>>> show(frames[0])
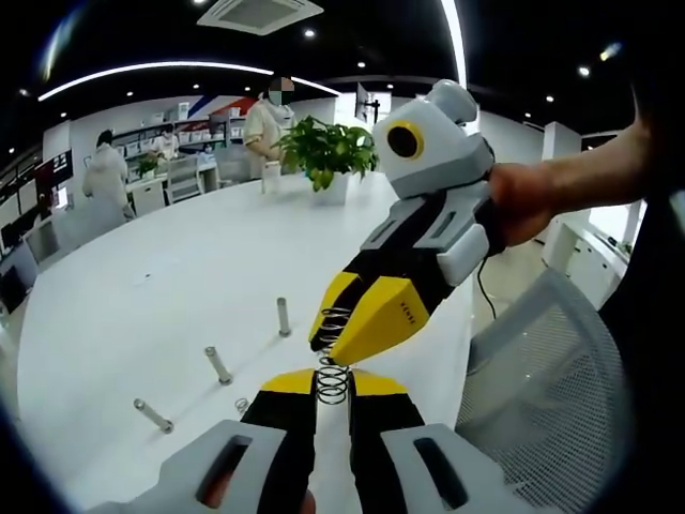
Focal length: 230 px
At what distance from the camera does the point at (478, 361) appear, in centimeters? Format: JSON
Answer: {"result_cm": 26.3}
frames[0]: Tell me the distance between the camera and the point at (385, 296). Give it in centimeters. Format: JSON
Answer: {"result_cm": 9.3}
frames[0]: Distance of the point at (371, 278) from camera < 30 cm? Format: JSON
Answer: {"result": true}
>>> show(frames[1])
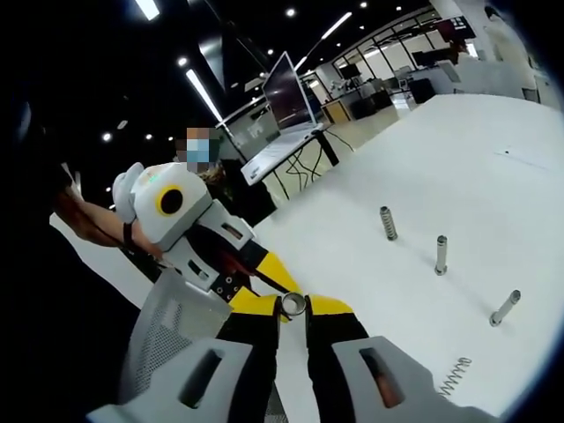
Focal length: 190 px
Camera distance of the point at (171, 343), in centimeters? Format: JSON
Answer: {"result_cm": 17.3}
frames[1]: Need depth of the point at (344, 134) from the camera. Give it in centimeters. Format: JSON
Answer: {"result_cm": 368.6}
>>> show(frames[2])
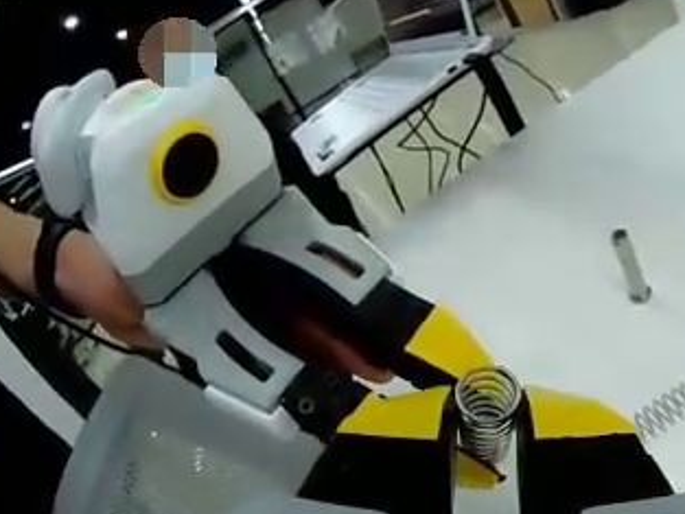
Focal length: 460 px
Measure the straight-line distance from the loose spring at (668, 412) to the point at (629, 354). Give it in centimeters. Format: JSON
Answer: {"result_cm": 5.3}
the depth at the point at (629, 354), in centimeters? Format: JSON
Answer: {"result_cm": 24.3}
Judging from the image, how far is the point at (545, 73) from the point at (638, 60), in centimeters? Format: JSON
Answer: {"result_cm": 288.6}
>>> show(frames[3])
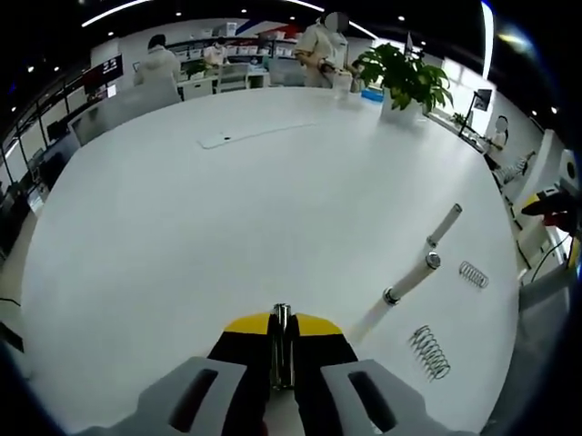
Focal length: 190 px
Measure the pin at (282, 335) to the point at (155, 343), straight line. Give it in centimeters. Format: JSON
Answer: {"result_cm": 9.5}
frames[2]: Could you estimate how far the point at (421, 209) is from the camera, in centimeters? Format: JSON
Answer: {"result_cm": 60.0}
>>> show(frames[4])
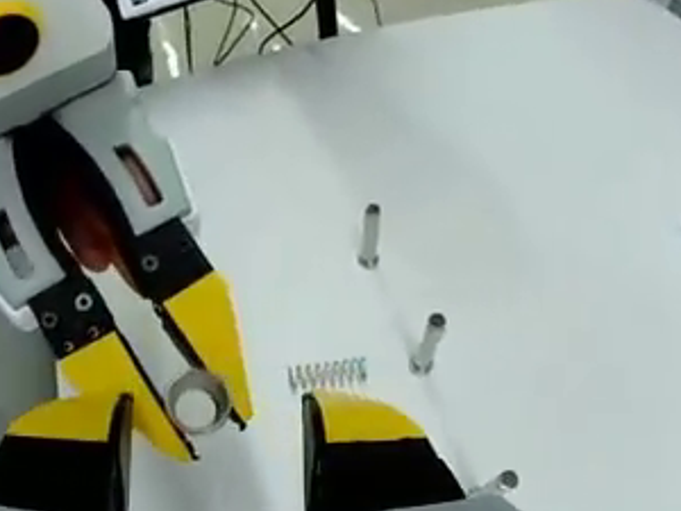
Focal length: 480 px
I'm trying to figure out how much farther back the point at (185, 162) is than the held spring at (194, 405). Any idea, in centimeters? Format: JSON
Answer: {"result_cm": 32.7}
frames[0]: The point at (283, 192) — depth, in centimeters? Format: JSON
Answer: {"result_cm": 99.0}
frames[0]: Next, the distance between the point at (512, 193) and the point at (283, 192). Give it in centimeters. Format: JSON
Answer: {"result_cm": 98.8}
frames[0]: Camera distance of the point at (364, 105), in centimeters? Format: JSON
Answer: {"result_cm": 178.0}
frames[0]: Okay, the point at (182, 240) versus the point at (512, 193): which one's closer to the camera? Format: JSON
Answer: {"result": "point at (512, 193)"}
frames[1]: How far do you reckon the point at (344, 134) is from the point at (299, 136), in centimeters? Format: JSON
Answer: {"result_cm": 371.5}
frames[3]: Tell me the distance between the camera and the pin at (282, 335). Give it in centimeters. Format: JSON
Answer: {"result_cm": 10.4}
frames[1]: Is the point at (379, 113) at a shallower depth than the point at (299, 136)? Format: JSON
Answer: {"result": false}
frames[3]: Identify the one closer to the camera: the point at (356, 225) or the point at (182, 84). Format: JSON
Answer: {"result": "point at (356, 225)"}
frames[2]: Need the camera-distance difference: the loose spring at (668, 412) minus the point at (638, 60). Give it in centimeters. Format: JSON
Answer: {"result_cm": -36.3}
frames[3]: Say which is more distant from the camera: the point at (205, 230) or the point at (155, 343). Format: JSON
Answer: {"result": "point at (205, 230)"}
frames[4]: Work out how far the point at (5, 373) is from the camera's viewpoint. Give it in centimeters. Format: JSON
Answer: {"result_cm": 29.7}
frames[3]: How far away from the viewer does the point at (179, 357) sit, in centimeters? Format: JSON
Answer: {"result_cm": 9.4}
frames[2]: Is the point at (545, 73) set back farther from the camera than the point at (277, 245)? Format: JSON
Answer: {"result": true}
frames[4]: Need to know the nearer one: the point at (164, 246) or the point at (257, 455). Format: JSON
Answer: {"result": "point at (164, 246)"}
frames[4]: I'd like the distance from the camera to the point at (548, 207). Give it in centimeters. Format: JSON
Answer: {"result_cm": 42.3}
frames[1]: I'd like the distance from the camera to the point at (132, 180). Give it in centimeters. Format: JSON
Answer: {"result_cm": 12.6}
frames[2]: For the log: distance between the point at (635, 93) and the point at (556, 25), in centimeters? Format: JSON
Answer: {"result_cm": 468.9}
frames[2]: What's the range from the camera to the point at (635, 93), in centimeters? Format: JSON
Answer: {"result_cm": 48.6}
